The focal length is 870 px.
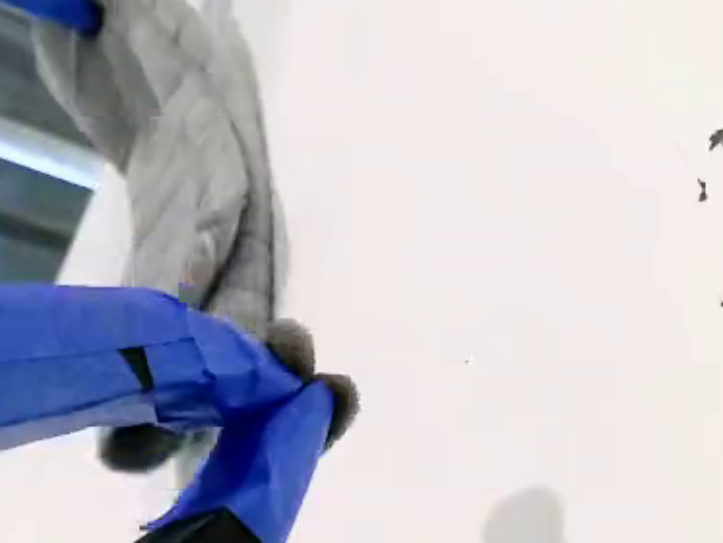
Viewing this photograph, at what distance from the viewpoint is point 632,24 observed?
0.16 m

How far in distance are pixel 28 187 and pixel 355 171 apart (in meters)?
2.29

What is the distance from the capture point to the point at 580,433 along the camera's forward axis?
14.1 cm

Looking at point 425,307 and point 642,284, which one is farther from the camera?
point 425,307

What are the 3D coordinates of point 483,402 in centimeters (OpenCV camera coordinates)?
(2.3, 2.5, 16.5)

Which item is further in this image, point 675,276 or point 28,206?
point 28,206

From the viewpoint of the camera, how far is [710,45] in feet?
0.47

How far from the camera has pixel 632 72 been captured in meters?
0.16

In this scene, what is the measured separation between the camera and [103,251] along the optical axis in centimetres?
50.4

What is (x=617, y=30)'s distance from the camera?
16.4cm

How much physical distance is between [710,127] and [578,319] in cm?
3.7

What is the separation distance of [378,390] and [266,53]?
0.19 m

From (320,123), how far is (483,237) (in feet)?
0.36

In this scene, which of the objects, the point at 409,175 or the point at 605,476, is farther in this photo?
the point at 409,175

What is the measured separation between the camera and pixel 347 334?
21.9 cm

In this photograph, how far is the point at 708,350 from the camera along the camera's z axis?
0.12 metres

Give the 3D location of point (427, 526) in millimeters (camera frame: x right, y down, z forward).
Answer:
(13, 49, 168)

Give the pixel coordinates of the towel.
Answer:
(196, 167)
